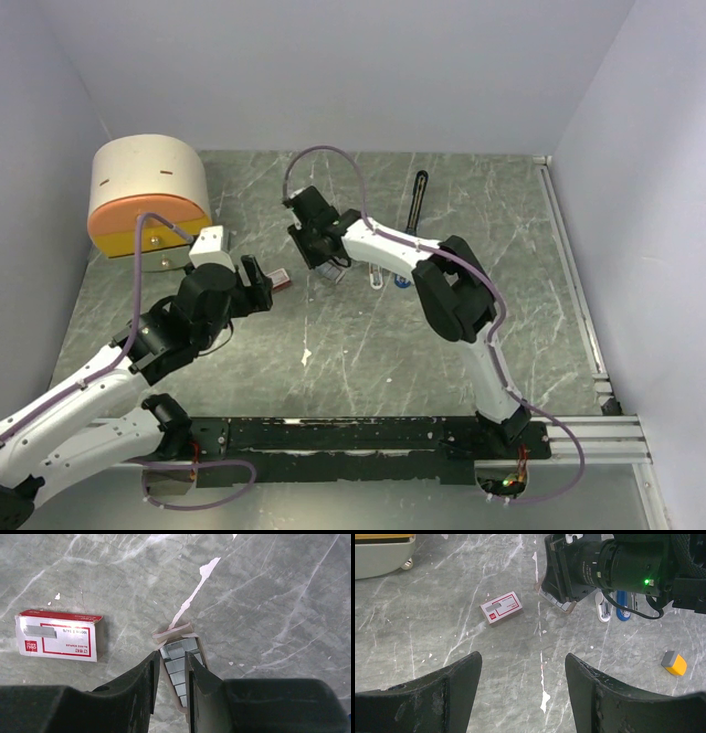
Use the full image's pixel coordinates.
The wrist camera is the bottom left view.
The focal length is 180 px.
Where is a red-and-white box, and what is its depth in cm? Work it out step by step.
Pixel: (58, 636)
Edge pixels: (15, 631), (95, 639)
Size in the image = sqrt((95 - 15)^2 + (639 - 631)^2) = 80 px
Physical size ≈ 6.9 cm
Depth = focal length * physical size / size in the image = 180 * 6.9 / 80 = 15.5 cm
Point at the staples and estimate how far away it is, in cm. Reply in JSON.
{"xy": [179, 666], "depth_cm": 17.2}
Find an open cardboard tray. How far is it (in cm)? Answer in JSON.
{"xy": [174, 632], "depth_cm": 16.6}
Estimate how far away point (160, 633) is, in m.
0.168
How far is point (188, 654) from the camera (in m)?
0.133
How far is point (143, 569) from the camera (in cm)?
15.6
